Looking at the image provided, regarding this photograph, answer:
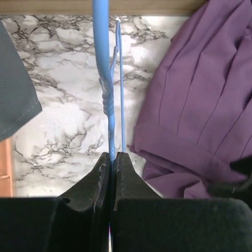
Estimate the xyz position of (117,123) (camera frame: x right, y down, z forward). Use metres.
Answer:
(-0.013, -0.004, 0.347)

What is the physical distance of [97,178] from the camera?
0.316 ft

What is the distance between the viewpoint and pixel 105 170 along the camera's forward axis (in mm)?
107

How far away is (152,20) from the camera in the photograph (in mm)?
383

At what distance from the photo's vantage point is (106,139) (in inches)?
13.35

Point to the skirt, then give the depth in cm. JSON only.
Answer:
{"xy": [216, 89], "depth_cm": 37.3}

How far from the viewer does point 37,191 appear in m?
0.30

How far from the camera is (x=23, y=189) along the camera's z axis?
29.4 centimetres

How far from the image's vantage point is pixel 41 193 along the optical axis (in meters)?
0.30

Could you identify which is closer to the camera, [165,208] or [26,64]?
[165,208]

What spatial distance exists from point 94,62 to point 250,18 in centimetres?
29.0

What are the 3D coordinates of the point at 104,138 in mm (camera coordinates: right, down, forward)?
(-32, 19, 338)

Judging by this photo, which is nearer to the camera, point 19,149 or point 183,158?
point 19,149

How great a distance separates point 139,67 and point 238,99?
0.17 meters

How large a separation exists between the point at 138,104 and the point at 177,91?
0.06 metres

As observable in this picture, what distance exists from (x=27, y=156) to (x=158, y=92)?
20.5 cm

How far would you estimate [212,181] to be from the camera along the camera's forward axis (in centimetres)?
36.4

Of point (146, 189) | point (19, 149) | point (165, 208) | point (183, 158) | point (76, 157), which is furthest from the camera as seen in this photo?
point (183, 158)
